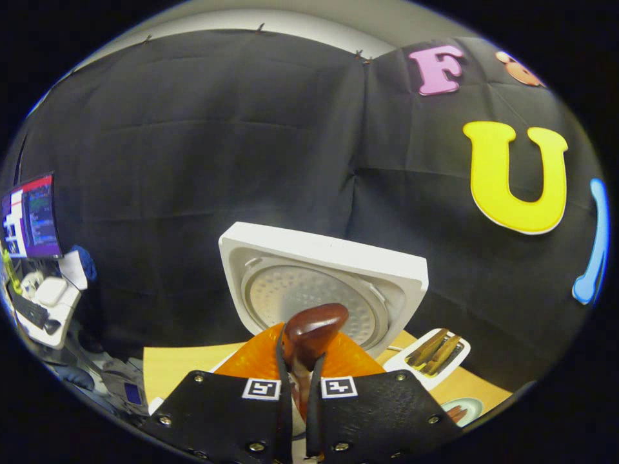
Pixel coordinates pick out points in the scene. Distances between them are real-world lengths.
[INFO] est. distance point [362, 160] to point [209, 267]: 0.792m
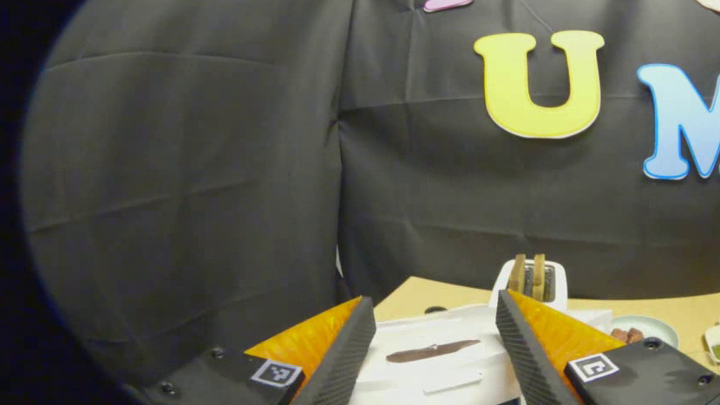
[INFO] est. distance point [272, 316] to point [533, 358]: 0.908m
